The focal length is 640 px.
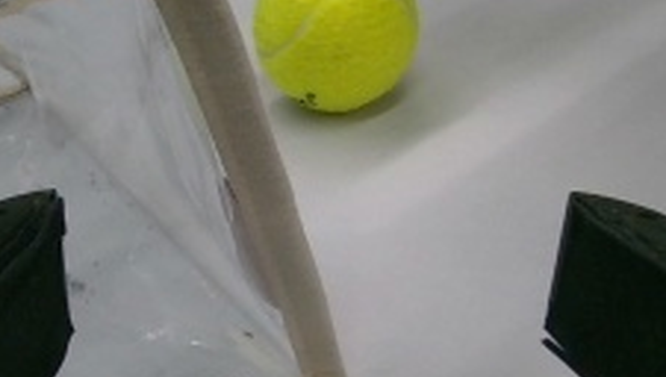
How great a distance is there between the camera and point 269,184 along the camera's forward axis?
0.124 meters

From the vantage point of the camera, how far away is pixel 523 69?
30.0 centimetres

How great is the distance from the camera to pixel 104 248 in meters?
0.213

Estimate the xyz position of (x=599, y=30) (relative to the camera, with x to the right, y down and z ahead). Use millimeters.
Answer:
(128, -76, 329)

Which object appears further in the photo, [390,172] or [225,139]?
[390,172]

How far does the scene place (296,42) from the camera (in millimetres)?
244

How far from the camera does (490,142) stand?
254 mm

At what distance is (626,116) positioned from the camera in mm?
265

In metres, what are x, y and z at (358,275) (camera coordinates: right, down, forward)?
(0.007, 0.027, 0.198)

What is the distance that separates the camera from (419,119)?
27.1cm

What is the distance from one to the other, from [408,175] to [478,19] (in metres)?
0.145

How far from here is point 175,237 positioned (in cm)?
21.6

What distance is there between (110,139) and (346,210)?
11.4cm

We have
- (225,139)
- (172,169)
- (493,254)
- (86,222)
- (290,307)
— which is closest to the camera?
(225,139)

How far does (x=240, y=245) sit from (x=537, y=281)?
3.71 inches

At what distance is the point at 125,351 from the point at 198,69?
0.338 feet

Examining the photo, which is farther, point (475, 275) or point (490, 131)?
point (490, 131)

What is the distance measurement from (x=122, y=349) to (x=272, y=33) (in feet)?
0.435

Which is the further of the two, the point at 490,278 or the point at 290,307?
the point at 490,278

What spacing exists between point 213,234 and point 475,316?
3.54 inches

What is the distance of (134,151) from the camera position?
0.261m

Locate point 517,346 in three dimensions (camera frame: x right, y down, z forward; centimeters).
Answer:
(4.9, 4.2, 17.5)

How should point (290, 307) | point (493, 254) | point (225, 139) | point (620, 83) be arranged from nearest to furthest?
1. point (225, 139)
2. point (290, 307)
3. point (493, 254)
4. point (620, 83)
